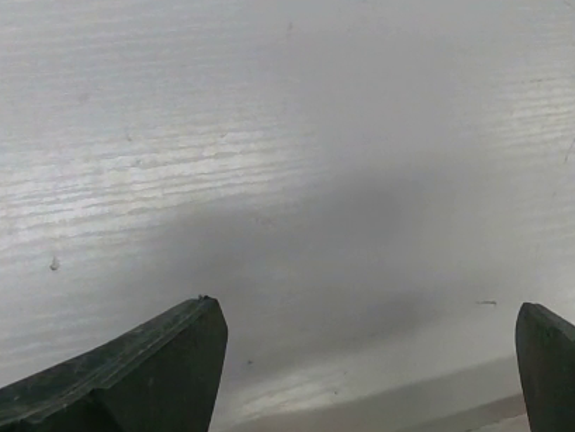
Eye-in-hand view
Tell me the distance from the camera to the spot at 423,261. 22.0 centimeters
Give the depth of the spot at 100,382 relative to the camera. 9.5 centimeters
Between the spot at 79,89 and the spot at 128,259, what's the distance? 5.6 centimeters
how far apart the spot at 423,261 and the spot at 100,382 14.8 centimeters
how far is the spot at 409,154 from the spot at 419,118 in real life 1.4 centimeters
Estimate the distance between the camera and the spot at 419,118. 22.1 centimeters
I want to know how far the spot at 360,87 is from the camera. 21.8 centimeters
